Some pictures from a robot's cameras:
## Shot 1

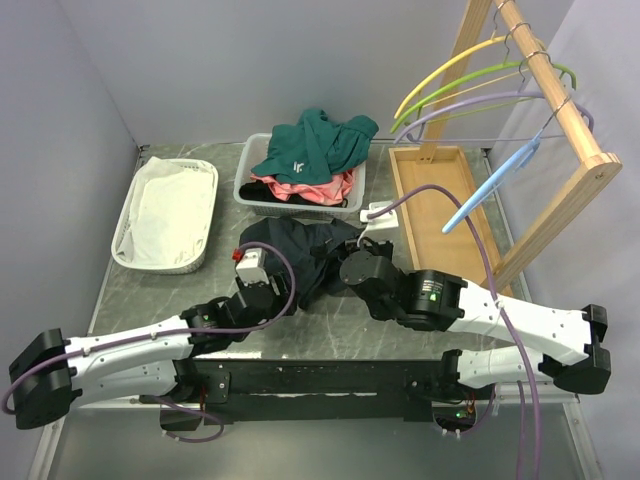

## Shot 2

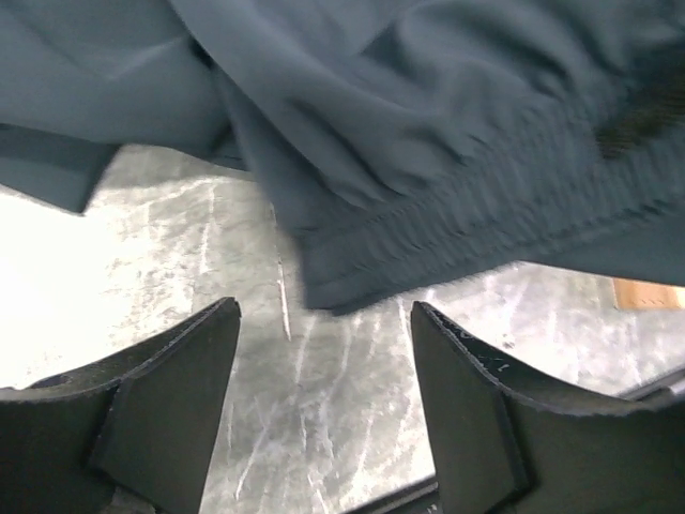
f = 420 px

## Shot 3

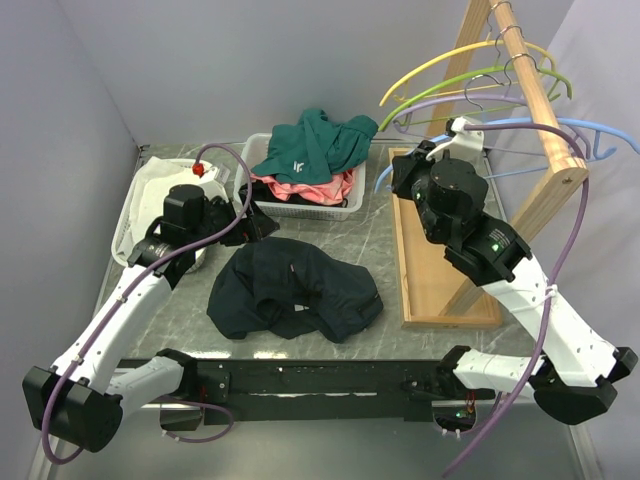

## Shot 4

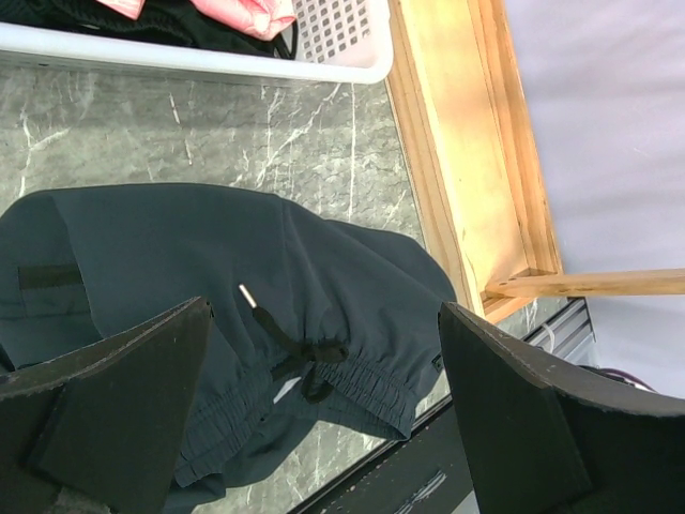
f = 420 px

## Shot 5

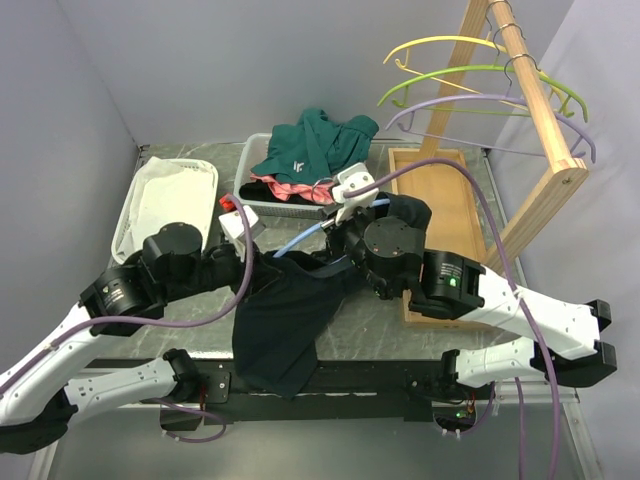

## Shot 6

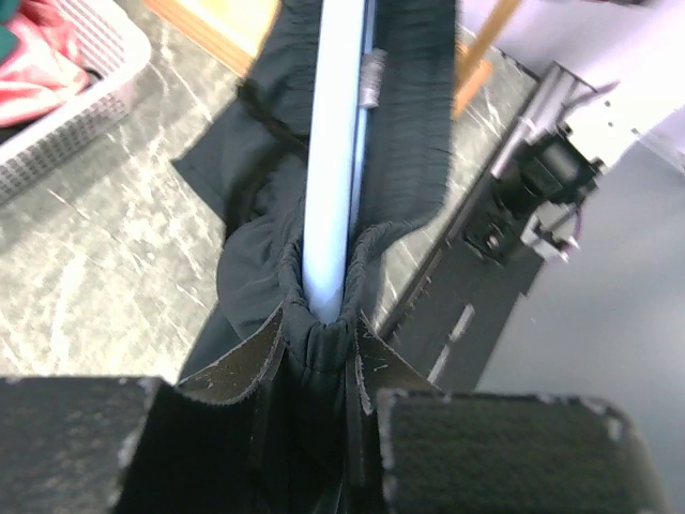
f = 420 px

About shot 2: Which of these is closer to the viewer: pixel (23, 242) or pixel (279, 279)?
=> pixel (23, 242)
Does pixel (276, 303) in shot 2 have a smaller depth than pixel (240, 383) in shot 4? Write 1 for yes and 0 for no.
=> 1
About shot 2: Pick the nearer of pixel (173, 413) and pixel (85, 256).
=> pixel (173, 413)
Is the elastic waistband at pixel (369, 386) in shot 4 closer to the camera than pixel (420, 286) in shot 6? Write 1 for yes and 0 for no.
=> 1
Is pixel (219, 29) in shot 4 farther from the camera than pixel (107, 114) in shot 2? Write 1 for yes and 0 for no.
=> 1
